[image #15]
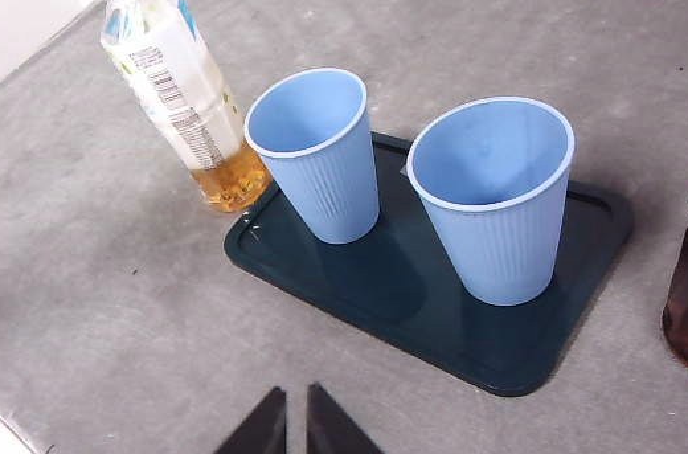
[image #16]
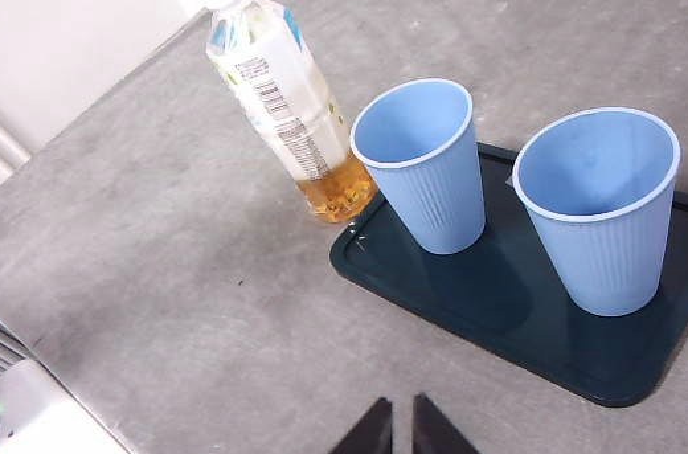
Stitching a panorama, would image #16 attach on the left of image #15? yes
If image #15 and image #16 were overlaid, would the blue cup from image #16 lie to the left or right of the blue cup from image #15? right
